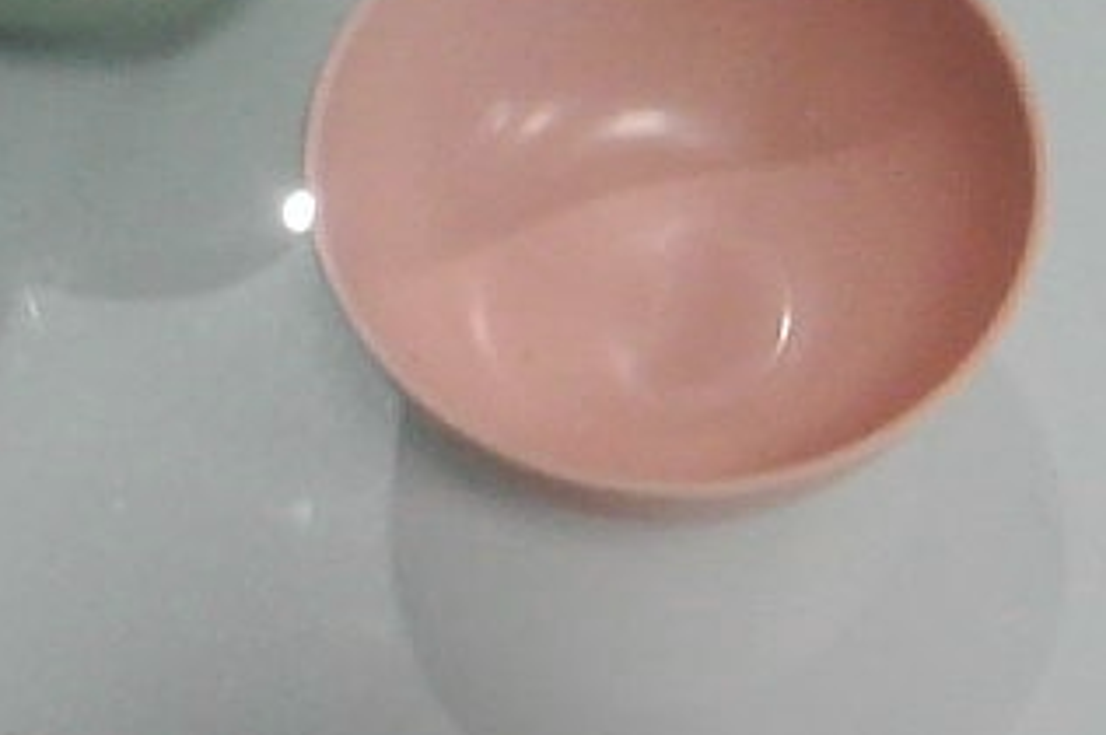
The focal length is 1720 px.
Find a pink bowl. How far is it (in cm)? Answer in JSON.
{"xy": [673, 141], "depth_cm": 35.6}
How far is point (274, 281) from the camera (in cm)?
37.2
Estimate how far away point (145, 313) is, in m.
0.37
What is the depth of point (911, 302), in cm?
33.0
